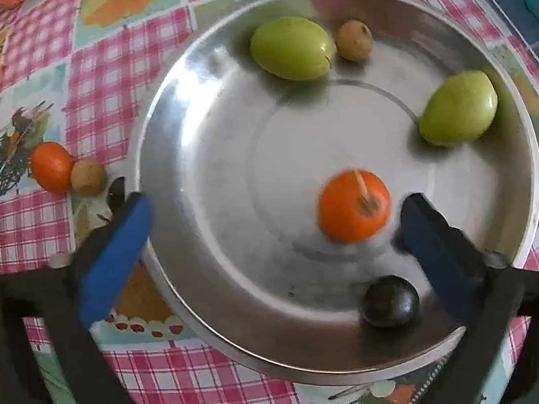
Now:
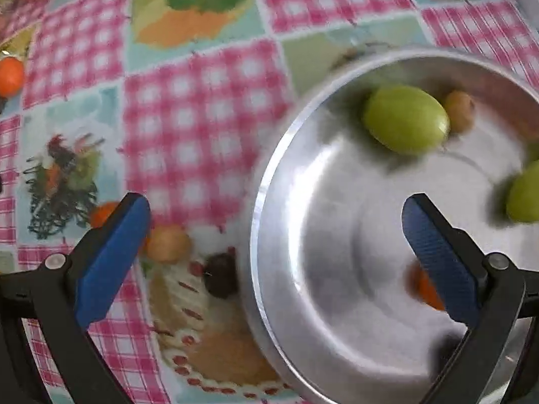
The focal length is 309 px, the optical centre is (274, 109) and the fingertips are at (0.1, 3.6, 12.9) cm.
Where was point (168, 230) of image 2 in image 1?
[87, 163]
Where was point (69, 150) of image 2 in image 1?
[27, 118]
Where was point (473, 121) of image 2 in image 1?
[371, 47]
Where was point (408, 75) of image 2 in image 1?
[295, 12]
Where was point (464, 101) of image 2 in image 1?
[355, 27]
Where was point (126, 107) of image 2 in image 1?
[71, 76]
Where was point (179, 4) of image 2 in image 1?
out of view
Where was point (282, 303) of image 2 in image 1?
[170, 228]
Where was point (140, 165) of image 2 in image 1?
[77, 118]
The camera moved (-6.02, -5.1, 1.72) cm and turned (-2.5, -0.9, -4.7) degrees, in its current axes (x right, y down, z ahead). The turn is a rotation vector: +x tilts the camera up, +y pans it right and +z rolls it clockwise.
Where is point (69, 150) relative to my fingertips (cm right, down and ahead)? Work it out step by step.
In image 1: (27, 118)
Lens distortion: too large to triangulate
Depth ≈ 19.7 cm
Right of the camera ≈ -15.7 cm
Down from the camera ≈ 3.2 cm
From the fingertips = (right, down, depth) - fingertips = (-15.7, 3.2, 19.7) - (0.1, 3.6, 12.9) = (-15.8, -0.4, 6.8) cm
Would the fingertips close on that exact spot? no
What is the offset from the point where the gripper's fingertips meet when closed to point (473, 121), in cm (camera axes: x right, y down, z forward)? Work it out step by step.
In image 1: (371, 47)
Lens distortion: too large to triangulate
Depth ≈ 16.6 cm
Right of the camera ≈ 12.6 cm
Down from the camera ≈ 0.8 cm
From the fingertips = (right, down, depth) - fingertips = (12.6, 0.8, 16.6) - (0.1, 3.6, 12.9) = (12.5, -2.8, 3.7) cm
Would the fingertips close on that exact spot? no
